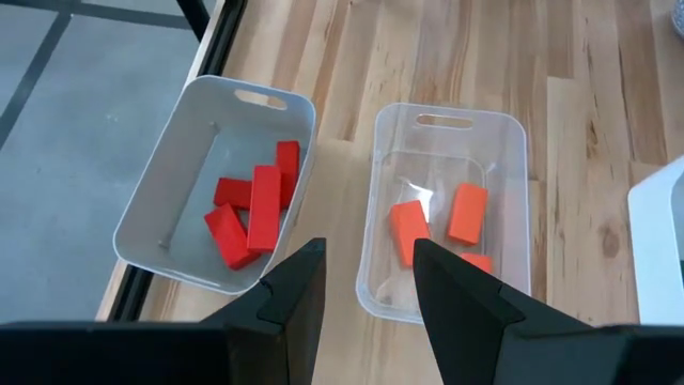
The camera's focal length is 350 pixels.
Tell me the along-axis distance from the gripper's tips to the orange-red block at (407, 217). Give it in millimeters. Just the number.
218
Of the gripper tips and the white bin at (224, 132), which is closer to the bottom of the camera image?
the gripper tips
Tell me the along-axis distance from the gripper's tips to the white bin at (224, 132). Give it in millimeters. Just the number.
314
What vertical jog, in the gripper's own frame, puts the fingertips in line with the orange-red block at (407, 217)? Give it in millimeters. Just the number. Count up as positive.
-82
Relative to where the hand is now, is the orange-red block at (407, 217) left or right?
right
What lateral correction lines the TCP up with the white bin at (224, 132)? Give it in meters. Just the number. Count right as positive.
-0.153
